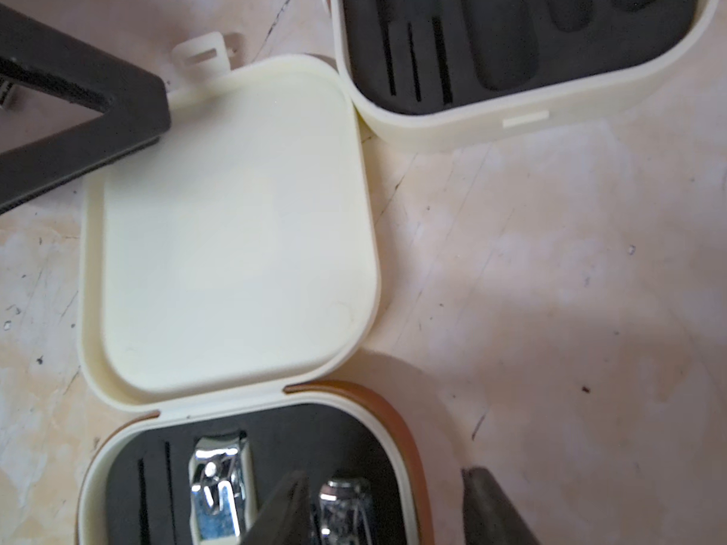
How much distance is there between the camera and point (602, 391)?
11.6 cm

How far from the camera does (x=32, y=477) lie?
0.16m

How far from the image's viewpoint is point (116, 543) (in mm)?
132

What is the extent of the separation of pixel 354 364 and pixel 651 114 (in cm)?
12.0

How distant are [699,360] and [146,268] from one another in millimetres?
182

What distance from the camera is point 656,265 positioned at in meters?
0.12

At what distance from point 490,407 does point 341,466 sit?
48mm

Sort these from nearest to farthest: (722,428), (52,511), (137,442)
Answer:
(722,428), (137,442), (52,511)

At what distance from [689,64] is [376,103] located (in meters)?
0.10

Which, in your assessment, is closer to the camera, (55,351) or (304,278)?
(304,278)

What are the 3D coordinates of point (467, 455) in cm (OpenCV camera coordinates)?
(3.3, 5.3, 12.3)

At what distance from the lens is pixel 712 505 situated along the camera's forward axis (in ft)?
0.35

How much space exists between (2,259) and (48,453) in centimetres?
7.9

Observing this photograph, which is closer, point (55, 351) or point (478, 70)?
point (478, 70)

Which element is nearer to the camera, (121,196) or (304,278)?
(304,278)

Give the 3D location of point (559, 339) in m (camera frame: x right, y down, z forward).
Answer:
(0.060, 0.019, 0.121)

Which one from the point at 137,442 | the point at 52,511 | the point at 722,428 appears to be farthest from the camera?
the point at 52,511

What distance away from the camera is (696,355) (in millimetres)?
112

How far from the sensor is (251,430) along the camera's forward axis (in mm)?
125

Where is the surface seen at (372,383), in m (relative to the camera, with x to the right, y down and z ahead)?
(0.003, 0.034, 0.131)

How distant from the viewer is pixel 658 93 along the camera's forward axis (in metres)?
0.12

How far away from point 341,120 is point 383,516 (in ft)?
0.40

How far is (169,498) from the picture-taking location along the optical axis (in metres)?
0.13
